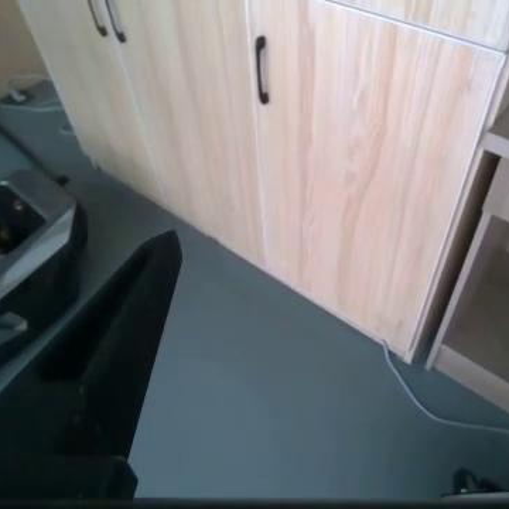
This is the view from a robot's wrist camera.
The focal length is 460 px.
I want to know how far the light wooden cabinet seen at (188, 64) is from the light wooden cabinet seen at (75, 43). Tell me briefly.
Estimated: 415 mm.
